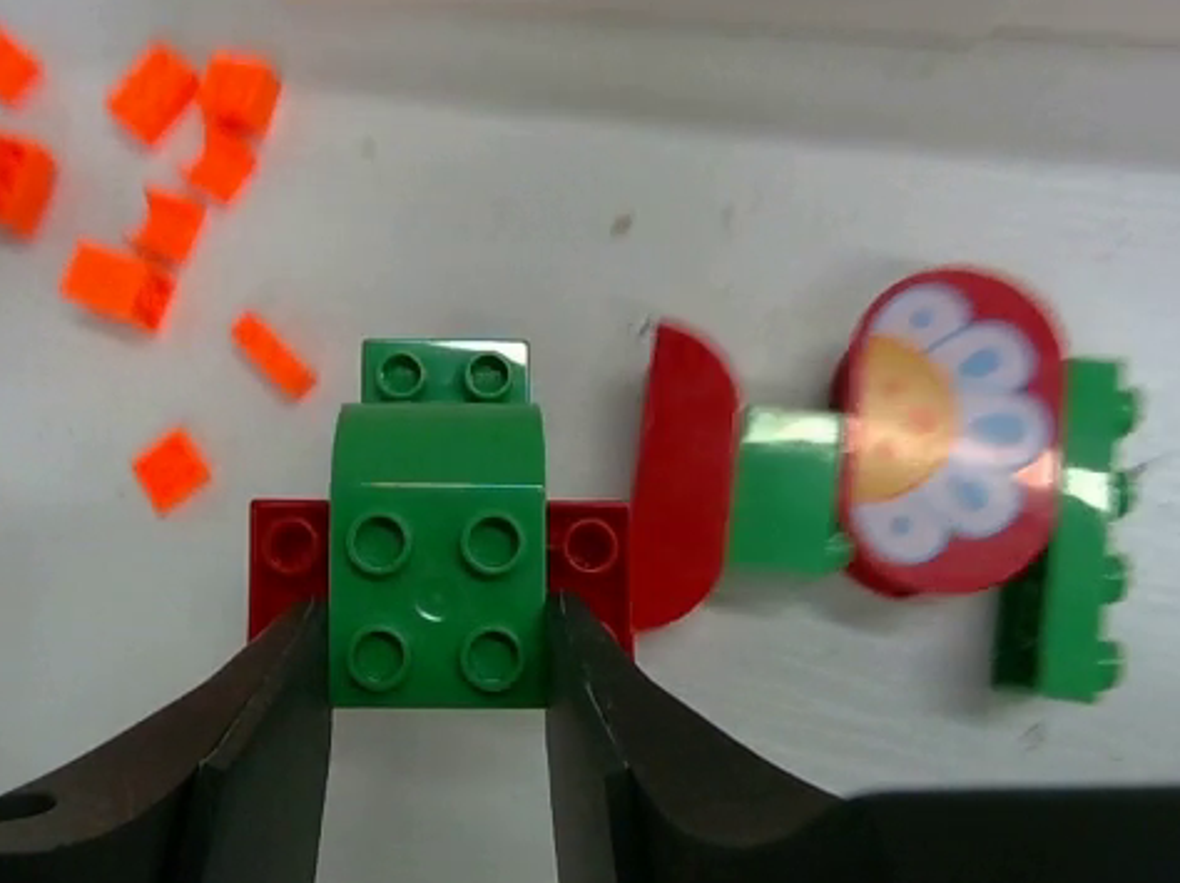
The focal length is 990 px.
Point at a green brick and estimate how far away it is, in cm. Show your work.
Position in the image: (439, 553)
Edges: (438, 404), (438, 705)
Size in the image = 705 − 404 = 301 px
Real size ≈ 4.5 cm
Distance = focal length × real size ÷ size in the image = 990 × 4.5 ÷ 301 = 14.8 cm
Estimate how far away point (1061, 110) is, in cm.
21.7
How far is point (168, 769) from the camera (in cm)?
8.3
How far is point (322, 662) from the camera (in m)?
0.132
